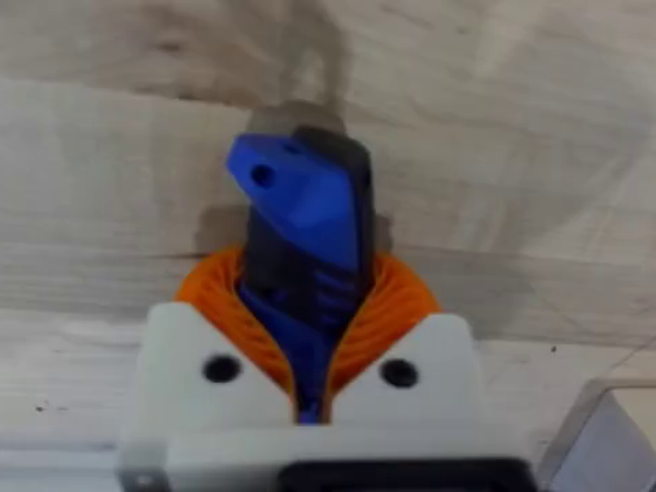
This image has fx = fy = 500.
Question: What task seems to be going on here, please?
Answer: Grasping a blue and black object

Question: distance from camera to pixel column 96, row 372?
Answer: roughly 215 mm

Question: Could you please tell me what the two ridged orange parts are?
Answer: They are the flexible fingertips of the gripper.

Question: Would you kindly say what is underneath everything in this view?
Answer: A pale wooden surface is under the items in view.

